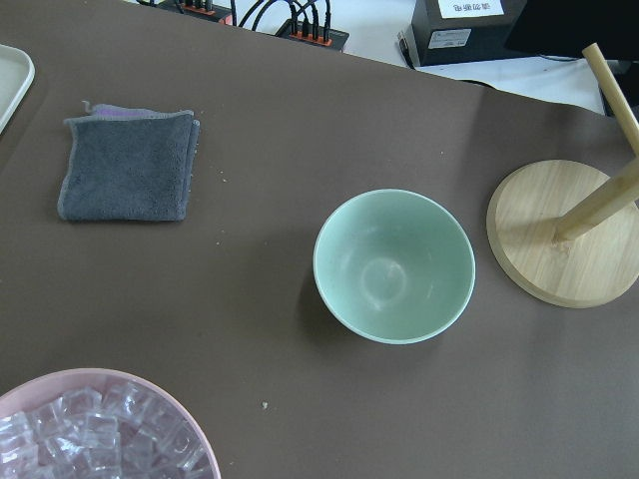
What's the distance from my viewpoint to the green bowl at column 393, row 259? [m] Somewhere near 0.432 metres.
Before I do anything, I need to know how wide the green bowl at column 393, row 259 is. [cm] Looks like 13.3 centimetres.
